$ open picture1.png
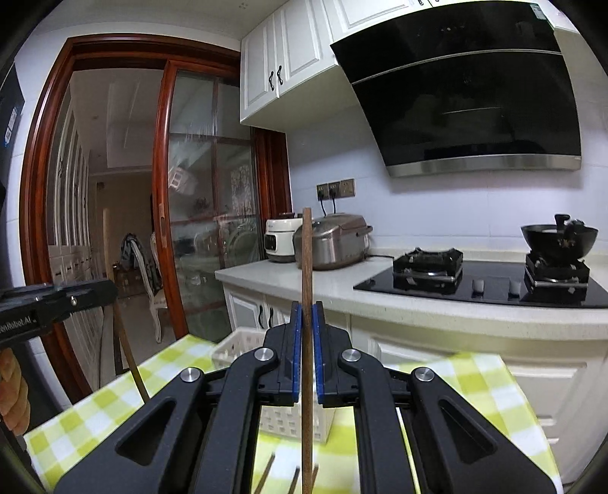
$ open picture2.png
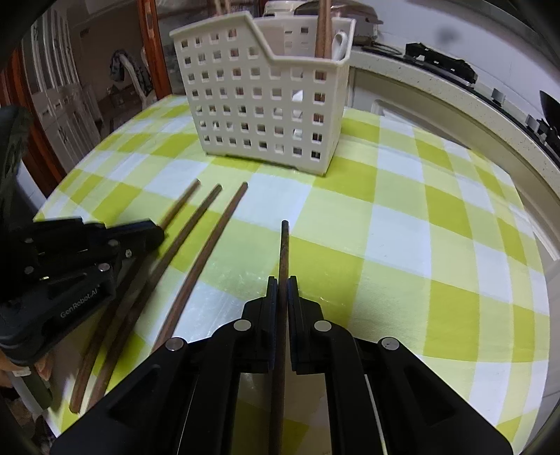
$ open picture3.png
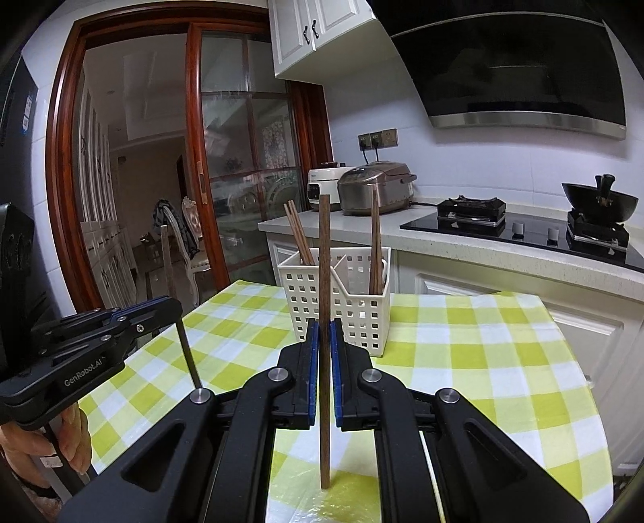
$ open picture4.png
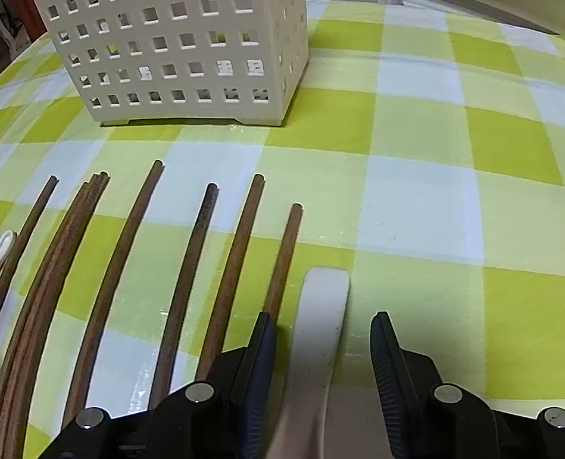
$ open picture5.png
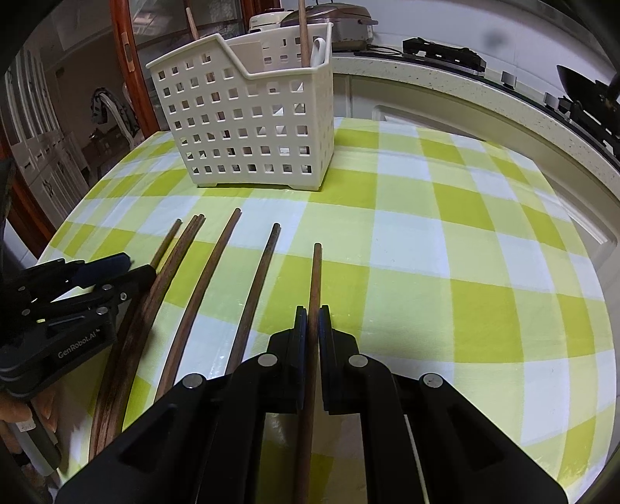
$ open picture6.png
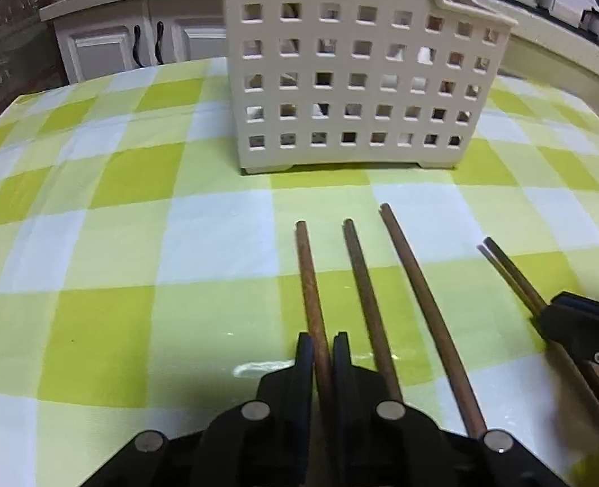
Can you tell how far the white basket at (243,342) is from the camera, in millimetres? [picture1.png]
around 322 mm
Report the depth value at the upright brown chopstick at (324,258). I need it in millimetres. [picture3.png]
around 124 mm
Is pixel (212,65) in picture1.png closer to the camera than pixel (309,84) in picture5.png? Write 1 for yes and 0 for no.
0
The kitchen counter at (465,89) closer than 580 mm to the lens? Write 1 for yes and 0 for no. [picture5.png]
1
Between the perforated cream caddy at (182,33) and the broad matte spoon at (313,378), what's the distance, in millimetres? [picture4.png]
around 168 mm
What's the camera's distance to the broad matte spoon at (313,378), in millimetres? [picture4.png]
around 125 mm
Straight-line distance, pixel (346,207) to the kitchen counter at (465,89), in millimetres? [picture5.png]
around 329 mm
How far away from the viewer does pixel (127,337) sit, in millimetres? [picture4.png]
around 144 mm
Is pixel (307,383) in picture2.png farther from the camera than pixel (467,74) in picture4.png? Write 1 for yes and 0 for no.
0
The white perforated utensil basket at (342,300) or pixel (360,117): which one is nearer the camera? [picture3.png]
the white perforated utensil basket at (342,300)
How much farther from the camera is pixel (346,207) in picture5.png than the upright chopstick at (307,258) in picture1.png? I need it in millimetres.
46 mm
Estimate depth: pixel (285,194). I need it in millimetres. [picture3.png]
around 1514 mm
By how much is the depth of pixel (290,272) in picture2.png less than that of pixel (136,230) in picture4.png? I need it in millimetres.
35 mm
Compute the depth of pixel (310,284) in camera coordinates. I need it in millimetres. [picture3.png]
around 341 mm
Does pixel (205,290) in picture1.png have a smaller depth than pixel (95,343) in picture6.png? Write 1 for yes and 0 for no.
0
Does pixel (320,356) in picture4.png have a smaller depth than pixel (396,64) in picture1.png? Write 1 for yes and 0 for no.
1
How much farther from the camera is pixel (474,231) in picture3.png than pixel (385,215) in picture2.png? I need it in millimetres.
407 mm
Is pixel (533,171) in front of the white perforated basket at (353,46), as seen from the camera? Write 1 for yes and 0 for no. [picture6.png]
0
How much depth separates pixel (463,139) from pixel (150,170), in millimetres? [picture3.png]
around 3204 mm
